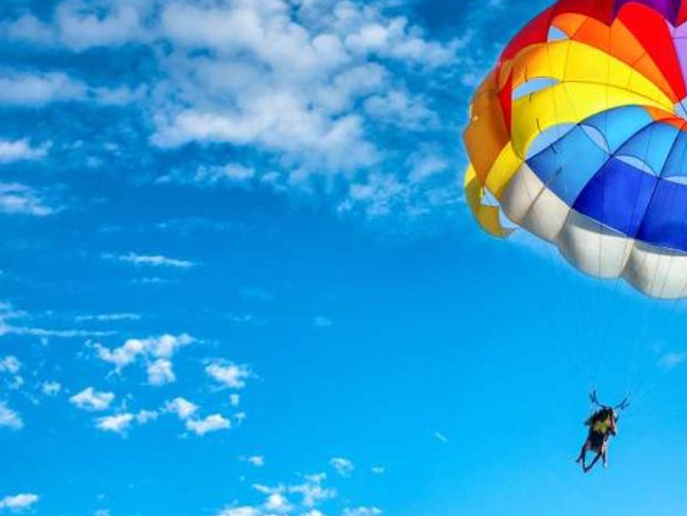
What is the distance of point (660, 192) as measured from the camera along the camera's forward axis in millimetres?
23003

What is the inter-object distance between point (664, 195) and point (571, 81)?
3123 millimetres

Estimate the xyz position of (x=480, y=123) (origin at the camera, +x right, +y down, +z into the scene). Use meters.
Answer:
(2.93, -2.89, 23.59)

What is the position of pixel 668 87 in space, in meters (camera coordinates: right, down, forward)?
(6.81, -3.58, 22.79)

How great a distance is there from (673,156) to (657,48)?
2.28 meters

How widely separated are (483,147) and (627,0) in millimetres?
4246

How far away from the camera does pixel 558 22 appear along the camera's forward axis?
2242 cm

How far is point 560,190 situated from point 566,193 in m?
0.14

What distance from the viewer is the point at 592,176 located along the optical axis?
23188 millimetres

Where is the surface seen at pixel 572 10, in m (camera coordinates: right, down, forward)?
(4.65, -5.02, 22.27)

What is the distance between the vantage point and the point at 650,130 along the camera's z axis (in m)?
23.1

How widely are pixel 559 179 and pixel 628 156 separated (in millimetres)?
1540

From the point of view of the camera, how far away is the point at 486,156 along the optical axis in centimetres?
2365

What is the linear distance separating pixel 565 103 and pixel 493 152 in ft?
6.07

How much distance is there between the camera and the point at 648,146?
2303 centimetres

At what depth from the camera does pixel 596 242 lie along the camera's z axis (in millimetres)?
23302

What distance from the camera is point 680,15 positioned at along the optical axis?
21.5 m

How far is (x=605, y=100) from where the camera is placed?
22988mm
